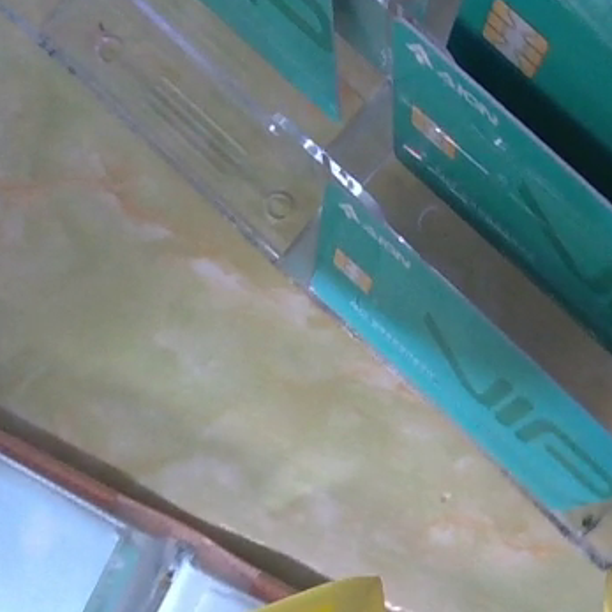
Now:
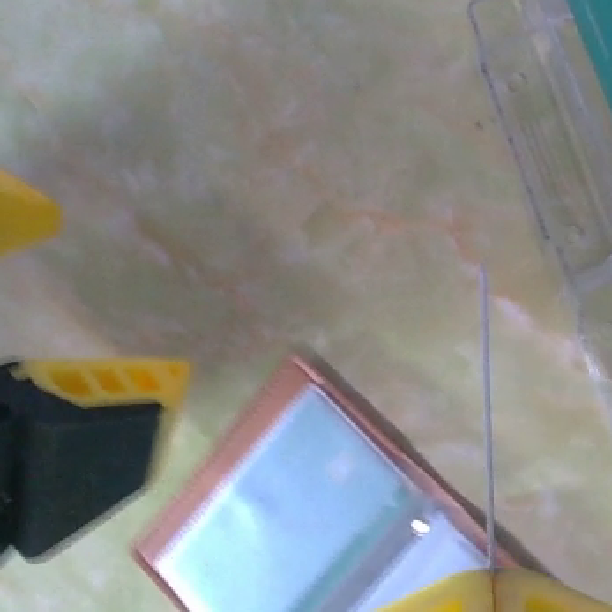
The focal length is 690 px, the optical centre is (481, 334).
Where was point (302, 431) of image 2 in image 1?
out of view
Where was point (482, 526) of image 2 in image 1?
[244, 558]
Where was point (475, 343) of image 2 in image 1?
[177, 326]
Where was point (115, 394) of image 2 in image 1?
out of view
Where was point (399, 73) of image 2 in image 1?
out of view
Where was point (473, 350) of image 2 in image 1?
[177, 335]
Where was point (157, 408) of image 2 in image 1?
out of view
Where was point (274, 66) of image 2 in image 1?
out of view
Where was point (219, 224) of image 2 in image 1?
out of view
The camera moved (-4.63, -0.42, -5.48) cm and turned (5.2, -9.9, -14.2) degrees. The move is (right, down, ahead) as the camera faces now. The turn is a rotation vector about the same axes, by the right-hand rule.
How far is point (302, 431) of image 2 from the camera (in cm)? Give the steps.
Match in image 1: out of view, so can't triangulate
Depth by eye ~ 25.7 cm
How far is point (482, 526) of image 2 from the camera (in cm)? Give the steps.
Match in image 1: (244, 558)
Lens distortion: small
Corrected for the turn = (244, 558) rotated by (-5.2, 9.9, 14.2) degrees = (312, 566)
Shift in x = 312 - 482 = -170 px
Pixels from centre = 312 - 481 = -169 px
Depth = (focal length * move right - pixels from centre * move ahead) / shift = (690 * (-4.63) - (-169) * (-5.48)) / (-170) = (-3194.7 - 926.12) / (-170) = -4120.82 / (-170) = 24.2 cm
